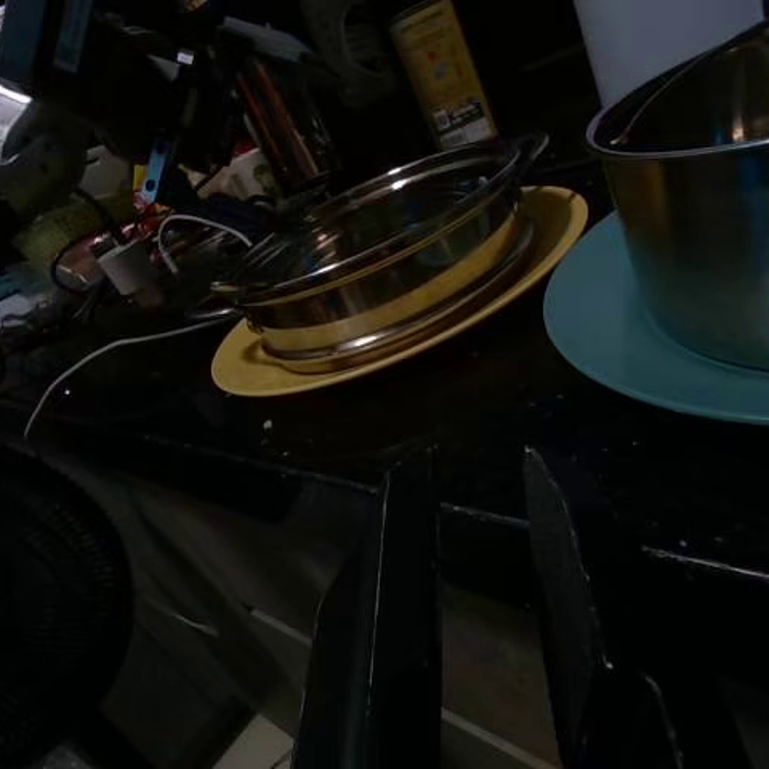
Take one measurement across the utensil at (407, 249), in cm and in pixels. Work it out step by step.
Real span ≈ 13.6 cm
Edges: (259, 329), (519, 190)
Span in pixels = sqrt((519 - 259)^2 + (329 - 190)^2) = 295 px
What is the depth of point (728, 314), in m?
0.17
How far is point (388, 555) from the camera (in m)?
0.07
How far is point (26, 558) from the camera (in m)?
0.63
